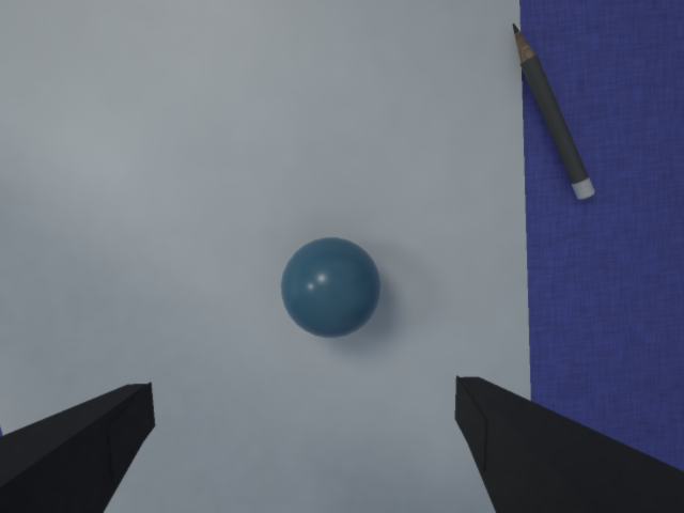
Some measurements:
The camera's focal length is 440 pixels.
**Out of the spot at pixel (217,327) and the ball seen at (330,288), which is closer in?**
the ball seen at (330,288)

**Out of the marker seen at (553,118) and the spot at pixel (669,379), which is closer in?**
the marker seen at (553,118)

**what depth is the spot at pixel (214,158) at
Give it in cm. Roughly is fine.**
roughly 31 cm

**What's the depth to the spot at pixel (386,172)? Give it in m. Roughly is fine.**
roughly 0.31 m

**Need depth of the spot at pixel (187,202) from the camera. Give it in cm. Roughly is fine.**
roughly 32 cm

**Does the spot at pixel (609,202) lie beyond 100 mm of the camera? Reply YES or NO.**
YES

